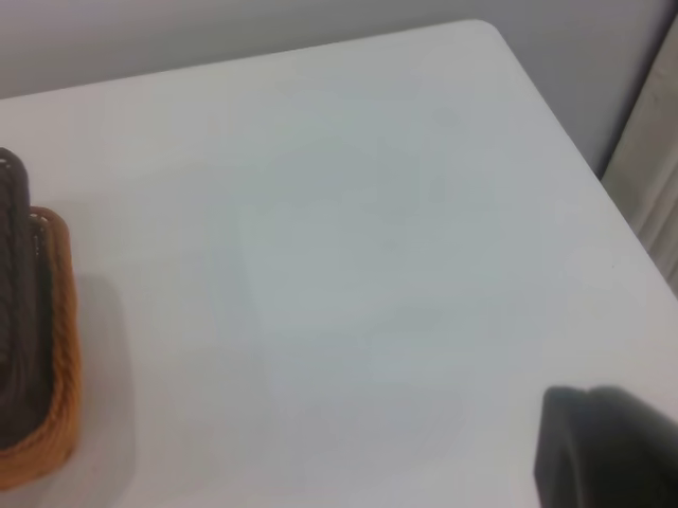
1. please estimate depth for the black basket at (16, 295)
(Unit: cm) Just the number.
30.0
2. How far from the camera would you say the spot at (388, 176) is in cm? Just the number.
46.5
3. Give me the difference in range between the spot at (339, 352) and the brown basket at (59, 350), the first being farther. (Unit: cm) Just the number.
7.1
4. is the spot at (496, 319) further away than 76 centimeters from cam
(yes/no)
No.
5. Looking at this photo, what's the depth of the spot at (154, 427) in cm? Just the number.
36.2
6. Please tell me the depth of the spot at (109, 343) as seen from the camera. (Unit: cm) Just the number.
39.3
